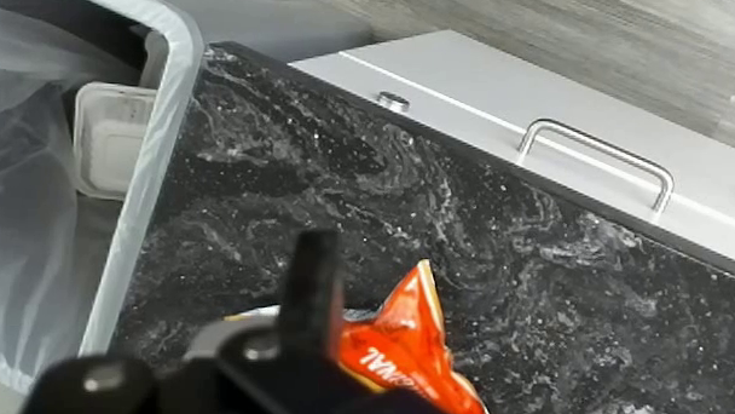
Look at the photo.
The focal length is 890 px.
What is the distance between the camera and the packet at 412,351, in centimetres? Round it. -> 49 cm
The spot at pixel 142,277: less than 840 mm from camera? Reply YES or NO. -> YES
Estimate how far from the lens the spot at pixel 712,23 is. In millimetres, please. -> 1245 mm
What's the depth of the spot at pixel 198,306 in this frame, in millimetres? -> 567 mm
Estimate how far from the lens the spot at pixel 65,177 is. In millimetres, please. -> 1026 mm
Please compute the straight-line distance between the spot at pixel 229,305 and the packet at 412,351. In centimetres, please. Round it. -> 13 cm
